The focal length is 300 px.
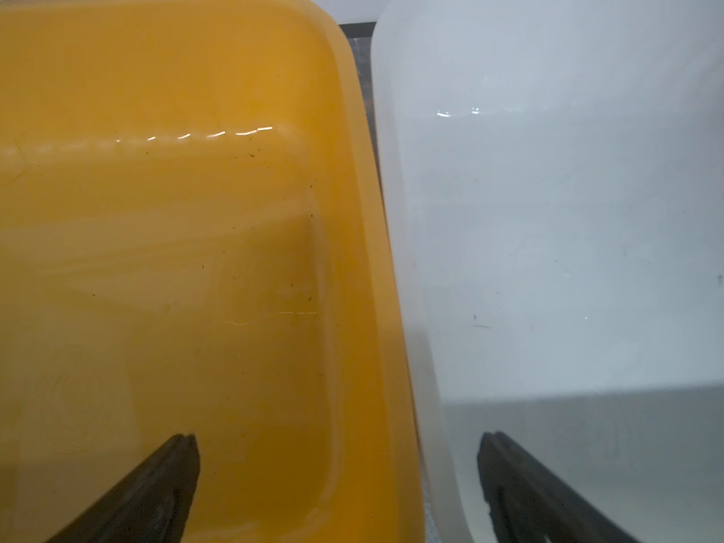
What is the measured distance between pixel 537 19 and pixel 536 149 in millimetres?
64

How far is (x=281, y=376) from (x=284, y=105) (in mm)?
143

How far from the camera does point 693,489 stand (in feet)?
0.520

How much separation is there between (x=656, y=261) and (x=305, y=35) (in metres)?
0.220

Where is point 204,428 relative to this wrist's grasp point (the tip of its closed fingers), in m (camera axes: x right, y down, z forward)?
(-0.069, 0.021, 0.048)

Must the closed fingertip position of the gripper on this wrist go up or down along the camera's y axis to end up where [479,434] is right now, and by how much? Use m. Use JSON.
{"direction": "down", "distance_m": 0.024}

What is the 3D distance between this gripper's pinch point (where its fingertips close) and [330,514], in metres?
0.063

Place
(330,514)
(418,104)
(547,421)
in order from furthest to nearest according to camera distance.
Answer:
1. (418,104)
2. (547,421)
3. (330,514)

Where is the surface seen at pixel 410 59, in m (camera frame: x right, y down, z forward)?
(0.025, -0.107, 0.168)

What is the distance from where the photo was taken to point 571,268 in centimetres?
18.2

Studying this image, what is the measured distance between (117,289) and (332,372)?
5.00 inches

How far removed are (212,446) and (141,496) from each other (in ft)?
0.269

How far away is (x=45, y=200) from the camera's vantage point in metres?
0.167

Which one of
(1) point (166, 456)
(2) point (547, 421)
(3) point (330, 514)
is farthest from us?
(2) point (547, 421)

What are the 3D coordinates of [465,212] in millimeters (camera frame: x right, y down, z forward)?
(60, -32, 186)

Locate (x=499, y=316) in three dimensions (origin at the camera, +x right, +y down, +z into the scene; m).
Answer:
(0.073, 0.023, 0.171)

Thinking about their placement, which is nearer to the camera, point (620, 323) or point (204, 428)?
point (204, 428)

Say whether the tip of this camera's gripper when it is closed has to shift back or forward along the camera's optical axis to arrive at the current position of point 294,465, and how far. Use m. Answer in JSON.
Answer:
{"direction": "forward", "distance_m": 0.047}

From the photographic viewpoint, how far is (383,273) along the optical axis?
0.331 ft

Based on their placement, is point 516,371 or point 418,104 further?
point 418,104

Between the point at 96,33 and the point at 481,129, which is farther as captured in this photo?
the point at 481,129

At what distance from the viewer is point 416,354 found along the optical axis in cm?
9.5

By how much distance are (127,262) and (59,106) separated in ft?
0.297

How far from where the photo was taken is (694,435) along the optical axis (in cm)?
16.4

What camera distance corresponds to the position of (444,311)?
0.169 m

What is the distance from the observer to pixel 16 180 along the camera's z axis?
0.553ft

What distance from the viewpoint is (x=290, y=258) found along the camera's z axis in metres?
0.170
